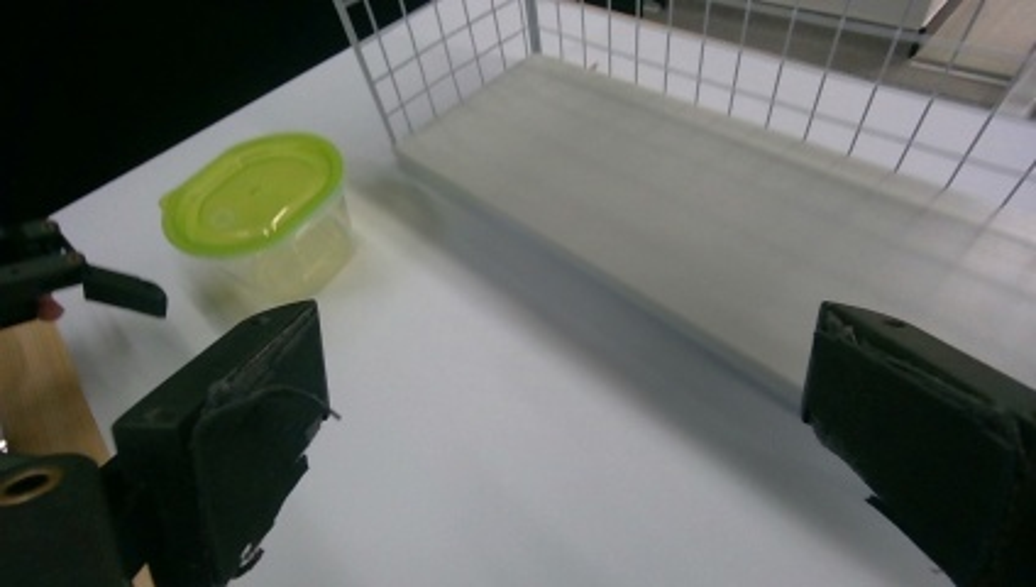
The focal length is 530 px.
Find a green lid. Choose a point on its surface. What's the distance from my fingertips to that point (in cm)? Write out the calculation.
Where the fingertips would meet: pixel (558, 334), depth ≈ 11.2 cm
Green lid: pixel (257, 191), depth ≈ 30.0 cm
Ahead = object depth - fingertip depth = 30.0 - 11.2 = 18.8 cm
Right of the fingertips ≈ -15.5 cm
Down from the fingertips ≈ -6.7 cm
Total distance = sqrt(ahead^2 + right^2 + down^2) = sqrt(18.8^2 + (-15.5)^2 + (-6.7)^2) = 25.3 cm
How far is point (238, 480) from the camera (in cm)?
6.6
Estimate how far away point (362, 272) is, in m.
0.333
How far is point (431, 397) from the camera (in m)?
0.271
